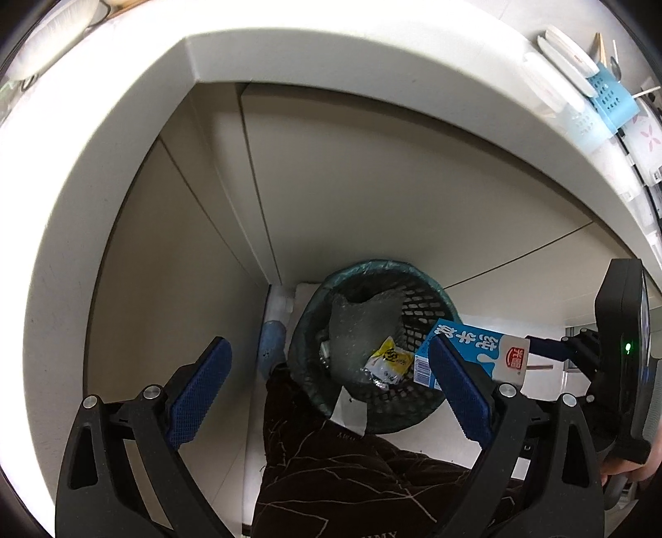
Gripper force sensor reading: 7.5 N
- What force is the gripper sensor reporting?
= The gripper sensor is reporting 7.5 N.
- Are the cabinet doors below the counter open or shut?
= Shut
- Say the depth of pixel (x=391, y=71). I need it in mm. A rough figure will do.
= 97
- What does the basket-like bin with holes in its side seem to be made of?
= It seems to be made of plastic.
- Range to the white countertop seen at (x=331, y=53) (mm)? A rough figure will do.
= 92
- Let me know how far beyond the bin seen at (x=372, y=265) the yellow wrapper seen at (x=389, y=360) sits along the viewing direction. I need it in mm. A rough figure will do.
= 85
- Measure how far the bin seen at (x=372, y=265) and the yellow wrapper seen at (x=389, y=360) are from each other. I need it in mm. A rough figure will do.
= 213
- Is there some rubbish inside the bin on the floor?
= Yes, there is some rubbish in the bin.
